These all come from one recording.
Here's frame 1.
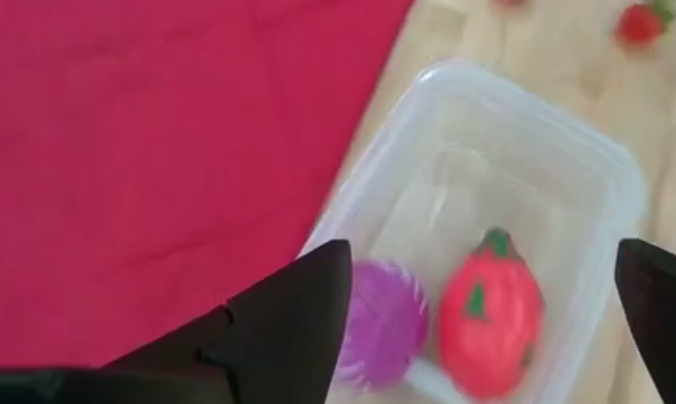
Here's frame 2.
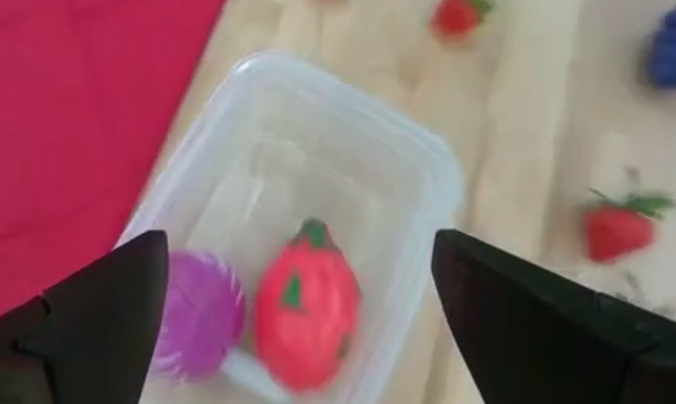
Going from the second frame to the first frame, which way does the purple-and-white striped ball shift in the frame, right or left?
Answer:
right
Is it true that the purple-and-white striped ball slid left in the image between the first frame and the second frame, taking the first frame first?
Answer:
yes
